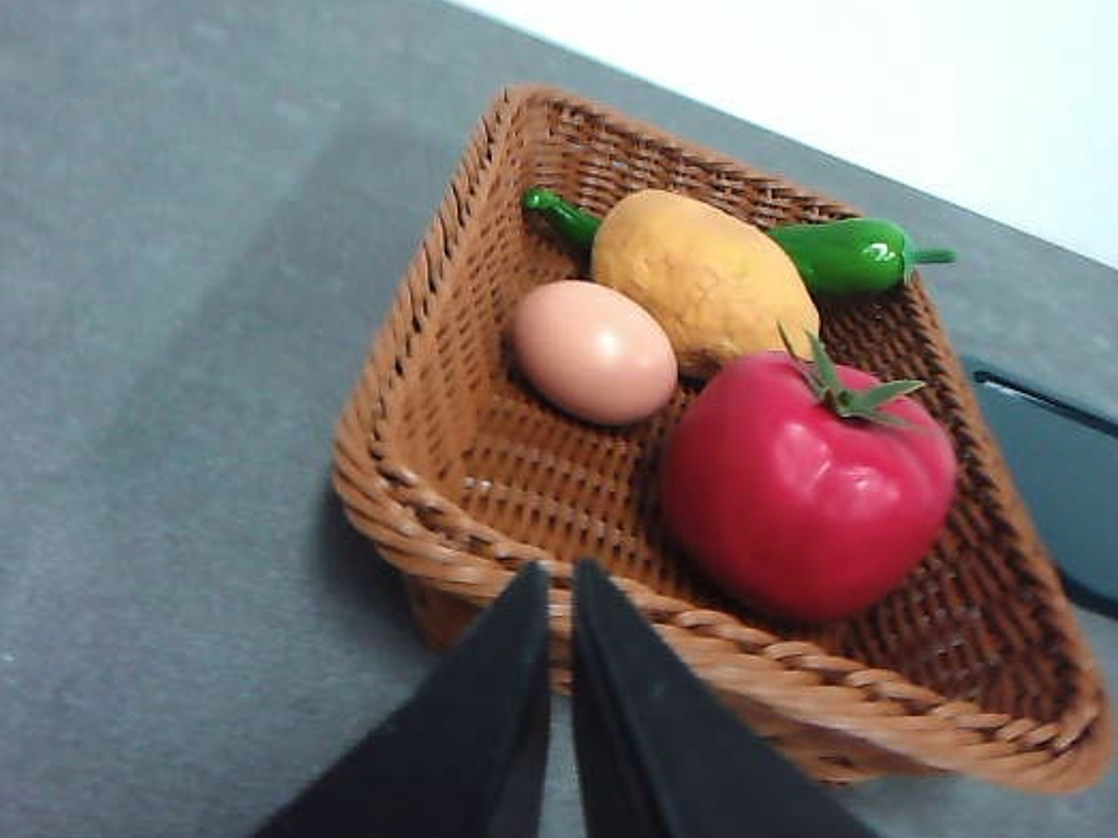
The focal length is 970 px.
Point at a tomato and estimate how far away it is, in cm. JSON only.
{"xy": [809, 505], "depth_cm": 25.1}
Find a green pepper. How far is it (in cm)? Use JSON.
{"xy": [841, 257], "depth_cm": 39.9}
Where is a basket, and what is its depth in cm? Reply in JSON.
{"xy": [965, 674], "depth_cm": 26.2}
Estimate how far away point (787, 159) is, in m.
0.695
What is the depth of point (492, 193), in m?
0.341
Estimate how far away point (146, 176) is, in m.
0.366
